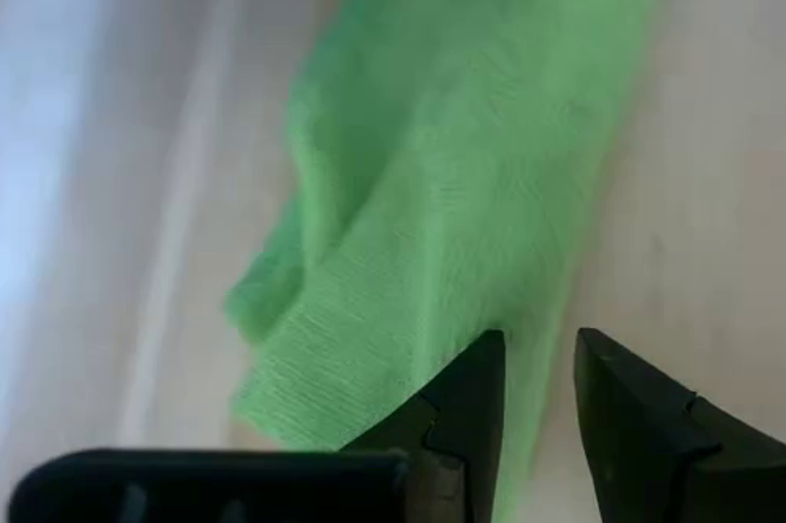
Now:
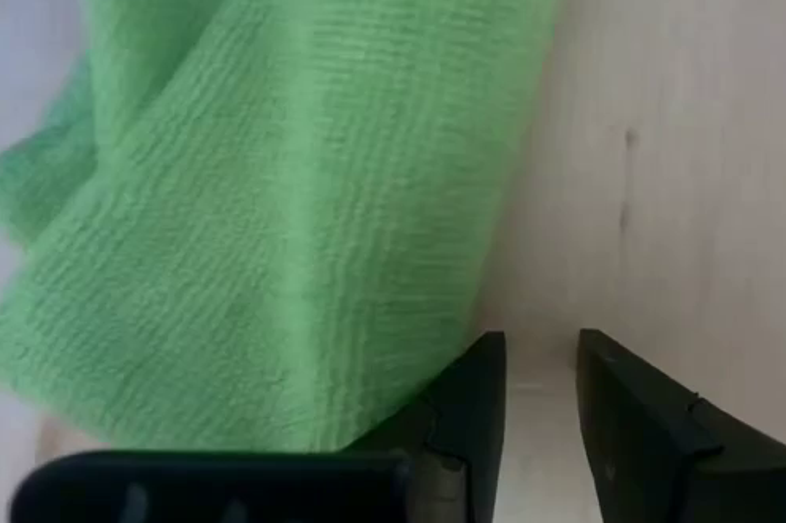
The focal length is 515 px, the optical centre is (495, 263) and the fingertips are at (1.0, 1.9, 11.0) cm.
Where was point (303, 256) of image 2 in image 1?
[428, 336]
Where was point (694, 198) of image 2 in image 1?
[706, 283]
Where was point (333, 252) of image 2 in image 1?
[447, 332]
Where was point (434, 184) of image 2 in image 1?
[516, 282]
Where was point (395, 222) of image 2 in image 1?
[489, 310]
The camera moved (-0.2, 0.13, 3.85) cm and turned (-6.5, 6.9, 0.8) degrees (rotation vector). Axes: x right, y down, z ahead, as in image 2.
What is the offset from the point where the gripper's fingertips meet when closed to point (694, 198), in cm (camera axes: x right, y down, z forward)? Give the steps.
In image 1: (706, 283)
Lens distortion: small
Corrected for the turn = (706, 283) rotated by (6.5, -6.9, -0.8) degrees = (637, 222)
Parallax in x = 637 - 694 = -57 px
Pixels from centre = 637 - 495 = 142 px
Depth = (focal length * move right - pixels from centre * move ahead) / parallax = (515 * (-0.2) - 142 * 3.85) / (-57) = (-103 - 546.7) / (-57) = -649.7 / (-57) = 11.4 cm
Right of the camera = (x - centre x) * depth / focal length = (694 - 495) * 11.4 / 515 = 4.4 cm
Down from the camera = (y - centre y) * depth / focal length = (198 - 263) * 11.4 / 515 = -1.4 cm
Offset = (right, down, depth) - fingertips = (4.4, -1.4, 11.4) - (1.0, 1.9, 11.0) = (3.4, -3.3, 0.4) cm
Between the fingers? no
